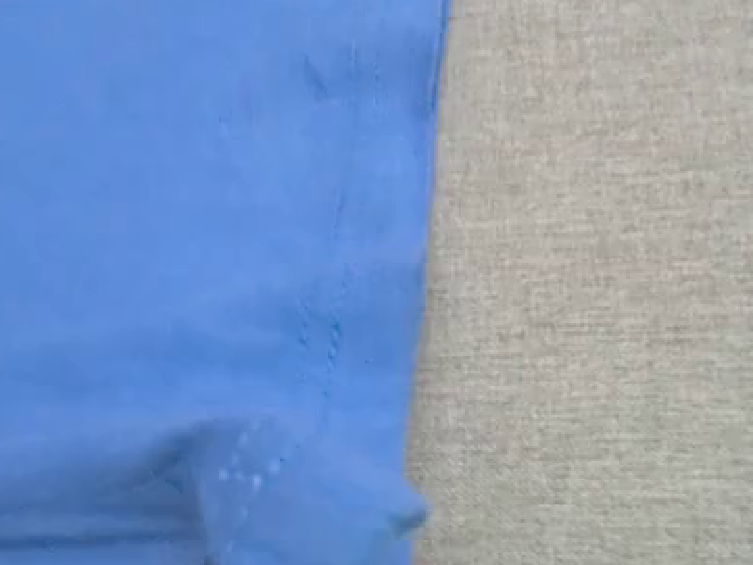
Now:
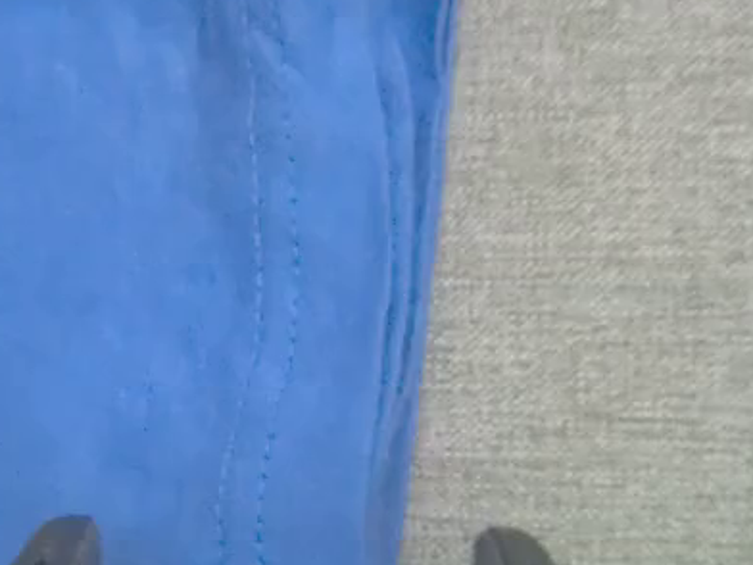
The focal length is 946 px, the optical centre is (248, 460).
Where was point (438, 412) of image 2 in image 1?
[437, 330]
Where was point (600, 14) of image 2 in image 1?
[531, 101]
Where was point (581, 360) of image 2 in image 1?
[532, 293]
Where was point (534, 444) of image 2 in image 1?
[504, 346]
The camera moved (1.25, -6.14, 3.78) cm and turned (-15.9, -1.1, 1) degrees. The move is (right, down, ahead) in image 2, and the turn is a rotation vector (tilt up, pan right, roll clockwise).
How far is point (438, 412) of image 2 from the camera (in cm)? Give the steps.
Same point in image 1: (437, 330)
Lens distortion: small
Without the rotation = (437, 330) rotated by (15.9, 1.1, -1) degrees = (468, 39)
Shift in y = 39 - 412 = -373 px
Pixels from centre = 39 - 460 = -421 px
Depth = (focal length × move down - pixels from centre × move ahead) / shift = (946 × (-6.14) - (-421) × 3.78) / (-373) = (-5808.44 - (-1591.38)) / (-373) = -4217.06 / (-373) = 11.3 cm
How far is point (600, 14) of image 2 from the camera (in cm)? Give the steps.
Same point in image 1: (531, 101)
Lens distortion: small
Without the rotation = (531, 101) rotated by (15.9, 1.1, -1) degrees = (590, -255)
Shift in y = -255 - 14 = -269 px
Pixels from centre = -255 - 460 = -715 px
Depth = (focal length × move down - pixels from centre × move ahead) / shift = (946 × (-6.14) - (-715) × 3.78) / (-269) = (-5808.44 - (-2702.7)) / (-269) = -3105.74 / (-269) = 11.5 cm
